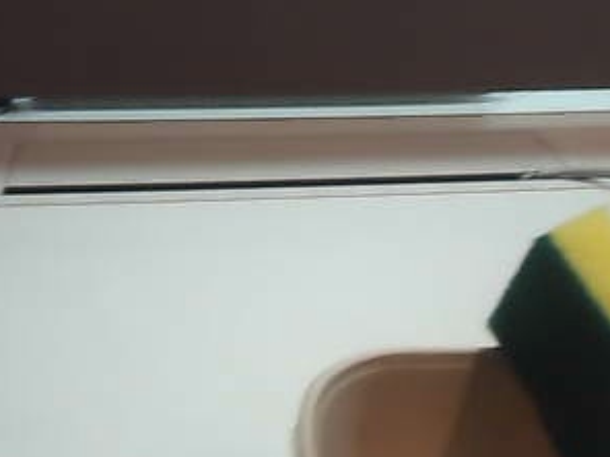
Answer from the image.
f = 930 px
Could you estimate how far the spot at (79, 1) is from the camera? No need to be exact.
About 66 cm
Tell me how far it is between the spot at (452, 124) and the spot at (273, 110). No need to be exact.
About 14 cm
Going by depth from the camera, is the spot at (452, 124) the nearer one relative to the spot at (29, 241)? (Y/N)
N
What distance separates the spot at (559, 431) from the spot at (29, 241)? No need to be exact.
About 33 cm
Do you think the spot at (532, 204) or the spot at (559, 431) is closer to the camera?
The spot at (559, 431)
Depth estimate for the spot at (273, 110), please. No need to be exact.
About 71 cm
